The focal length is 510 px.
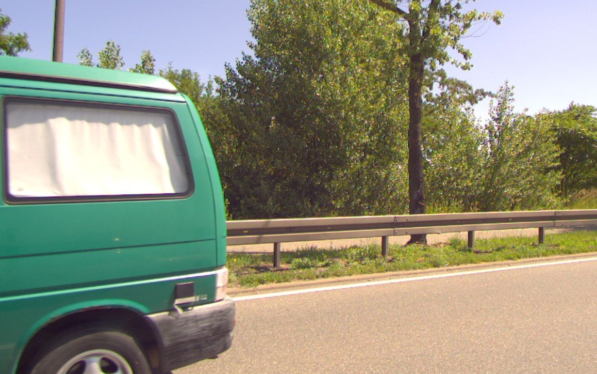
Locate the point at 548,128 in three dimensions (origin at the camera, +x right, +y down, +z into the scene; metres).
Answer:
(12.43, -2.80, 25.20)

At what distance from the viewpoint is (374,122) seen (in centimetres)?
1552

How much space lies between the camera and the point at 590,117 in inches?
949

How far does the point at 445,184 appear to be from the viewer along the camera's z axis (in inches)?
693

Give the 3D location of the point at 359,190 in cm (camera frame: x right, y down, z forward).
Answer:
(167, 9, 1400)

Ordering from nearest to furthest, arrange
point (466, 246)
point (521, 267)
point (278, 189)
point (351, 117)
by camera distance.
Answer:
1. point (278, 189)
2. point (521, 267)
3. point (466, 246)
4. point (351, 117)

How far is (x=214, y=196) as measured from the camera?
3.02 m

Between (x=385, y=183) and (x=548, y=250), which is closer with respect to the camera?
(x=548, y=250)

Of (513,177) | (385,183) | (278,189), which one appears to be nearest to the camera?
(278,189)

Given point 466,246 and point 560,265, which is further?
point 466,246

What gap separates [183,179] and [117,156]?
42 cm

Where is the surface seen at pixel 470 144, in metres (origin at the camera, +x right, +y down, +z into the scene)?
(5.94, -1.42, 17.49)

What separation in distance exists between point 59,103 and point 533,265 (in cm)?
753

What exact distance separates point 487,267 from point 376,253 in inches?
66.4

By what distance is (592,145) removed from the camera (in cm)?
2687

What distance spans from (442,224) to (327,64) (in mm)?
6671

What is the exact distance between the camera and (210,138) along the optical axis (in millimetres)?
3120

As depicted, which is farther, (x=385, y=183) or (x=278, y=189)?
(x=385, y=183)

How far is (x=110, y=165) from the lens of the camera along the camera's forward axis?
2.67m

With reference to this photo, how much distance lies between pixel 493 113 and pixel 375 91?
5.84 meters

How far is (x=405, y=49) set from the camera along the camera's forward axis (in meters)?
8.77

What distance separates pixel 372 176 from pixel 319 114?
2306mm

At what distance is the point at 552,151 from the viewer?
21.7 meters
